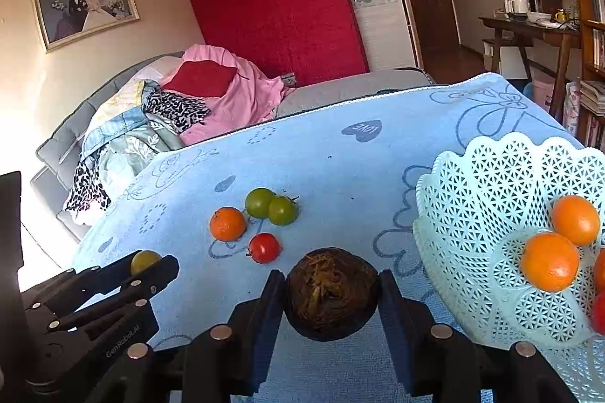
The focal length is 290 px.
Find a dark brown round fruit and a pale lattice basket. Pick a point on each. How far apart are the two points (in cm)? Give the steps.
Dark brown round fruit: at (330, 299), depth ≈ 10.4 cm
Pale lattice basket: at (495, 190), depth ≈ 20.2 cm
Difference in the image plane ≈ 14.2 cm
Depth difference = 20.2 - 10.4 = 9.8 cm
Straight-line distance = √(difference in the image plane² + depth difference²) = √(14.2² + 9.8²) = 17.3 cm
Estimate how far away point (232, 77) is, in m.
1.769
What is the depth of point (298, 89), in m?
2.255
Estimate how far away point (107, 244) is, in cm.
36.2
